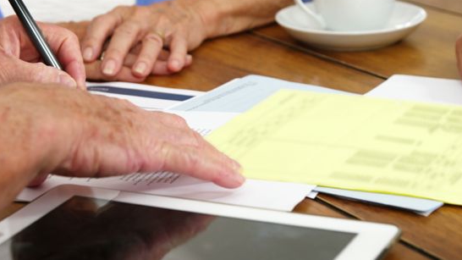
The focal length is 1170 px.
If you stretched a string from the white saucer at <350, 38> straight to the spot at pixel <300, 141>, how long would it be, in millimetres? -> 235 millimetres.
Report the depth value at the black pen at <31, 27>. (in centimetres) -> 101.6 centimetres.
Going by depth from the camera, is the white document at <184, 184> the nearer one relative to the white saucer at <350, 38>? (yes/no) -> Yes.
